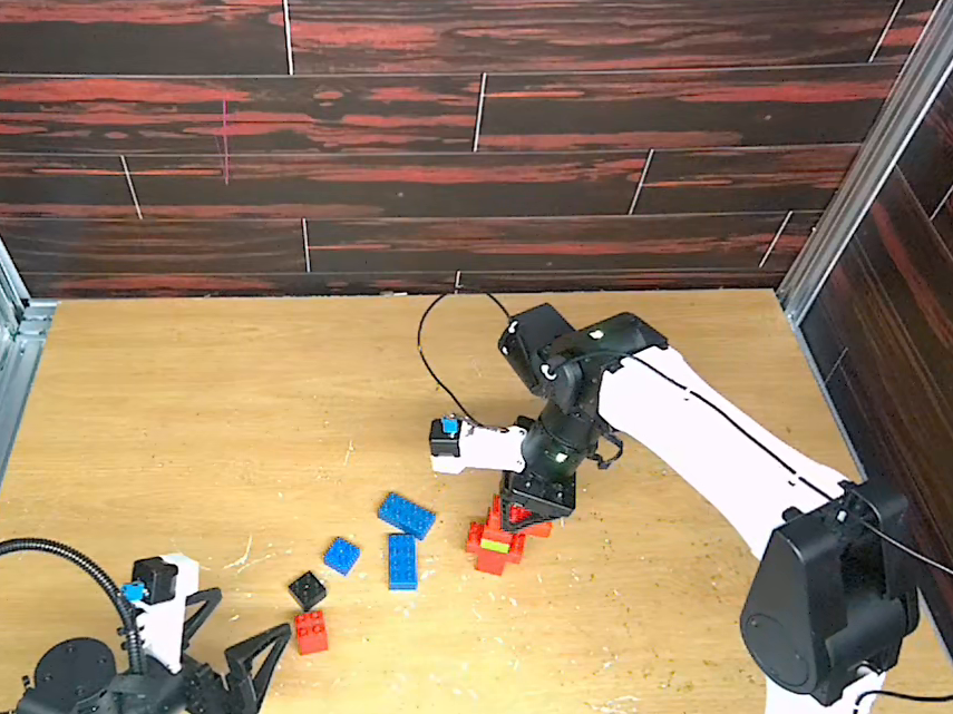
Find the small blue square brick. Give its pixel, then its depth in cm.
(339, 555), 95.4 cm
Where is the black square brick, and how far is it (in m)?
(308, 589), 0.924 m
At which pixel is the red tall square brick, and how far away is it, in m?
(312, 629), 0.878 m
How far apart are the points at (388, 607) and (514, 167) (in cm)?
57.4
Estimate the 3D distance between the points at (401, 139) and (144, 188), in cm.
34.5
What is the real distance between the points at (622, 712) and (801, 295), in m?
0.707
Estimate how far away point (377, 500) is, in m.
1.015
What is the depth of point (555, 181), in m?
1.080
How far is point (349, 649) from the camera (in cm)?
90.7
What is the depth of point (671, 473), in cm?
60.7
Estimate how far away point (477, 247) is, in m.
1.181
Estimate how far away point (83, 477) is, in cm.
104.5
